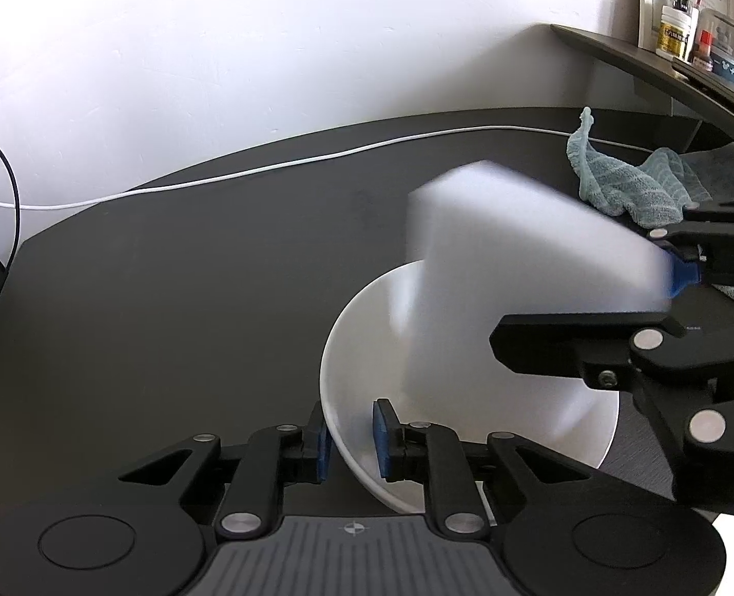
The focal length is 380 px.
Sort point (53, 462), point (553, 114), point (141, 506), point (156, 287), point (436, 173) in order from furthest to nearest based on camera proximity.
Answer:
point (553, 114), point (436, 173), point (156, 287), point (53, 462), point (141, 506)

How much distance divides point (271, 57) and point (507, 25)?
26.5cm

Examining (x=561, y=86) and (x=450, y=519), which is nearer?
(x=450, y=519)

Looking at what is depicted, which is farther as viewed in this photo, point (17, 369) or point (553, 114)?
point (553, 114)

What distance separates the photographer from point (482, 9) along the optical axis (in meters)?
0.322

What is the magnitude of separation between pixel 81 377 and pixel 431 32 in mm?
420

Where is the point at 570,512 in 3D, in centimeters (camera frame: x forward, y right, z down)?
(5.7, 3.8, 3.9)

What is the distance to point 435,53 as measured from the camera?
1.149 feet

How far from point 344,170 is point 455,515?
0.277 m

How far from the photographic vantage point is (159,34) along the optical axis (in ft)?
0.804

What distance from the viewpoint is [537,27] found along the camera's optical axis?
35.1 centimetres

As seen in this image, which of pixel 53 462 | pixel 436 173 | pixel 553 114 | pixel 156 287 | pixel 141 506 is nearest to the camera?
pixel 141 506

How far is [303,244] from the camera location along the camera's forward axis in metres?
0.236

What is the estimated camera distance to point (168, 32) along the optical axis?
9.74 inches

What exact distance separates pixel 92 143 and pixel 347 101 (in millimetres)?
257

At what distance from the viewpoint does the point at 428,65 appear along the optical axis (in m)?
0.358

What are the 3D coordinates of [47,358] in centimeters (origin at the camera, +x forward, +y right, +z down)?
(17.7, -19.4, 3.3)

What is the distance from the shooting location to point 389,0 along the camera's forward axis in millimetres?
295

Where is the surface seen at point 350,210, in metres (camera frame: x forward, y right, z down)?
(0.260, -0.011, -0.059)

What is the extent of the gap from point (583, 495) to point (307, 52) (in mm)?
380

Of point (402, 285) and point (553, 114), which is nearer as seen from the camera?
point (402, 285)

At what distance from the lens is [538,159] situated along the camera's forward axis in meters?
0.320

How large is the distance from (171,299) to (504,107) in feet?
1.383
